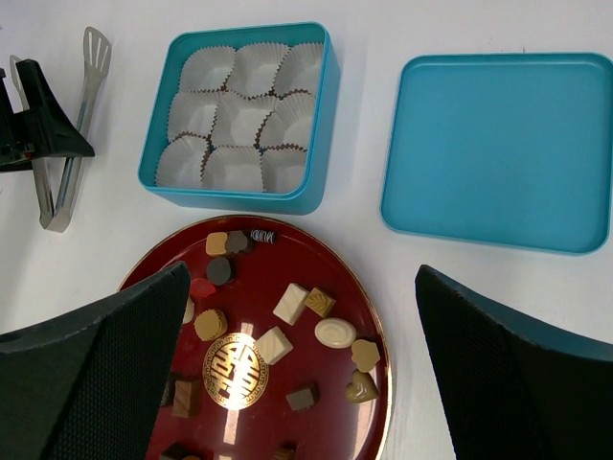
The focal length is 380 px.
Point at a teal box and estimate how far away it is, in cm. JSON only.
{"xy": [318, 144], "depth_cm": 35.1}
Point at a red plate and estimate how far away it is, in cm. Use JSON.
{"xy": [273, 269], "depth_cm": 37.4}
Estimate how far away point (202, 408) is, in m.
0.362
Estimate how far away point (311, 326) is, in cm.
35.0
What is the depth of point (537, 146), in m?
0.338
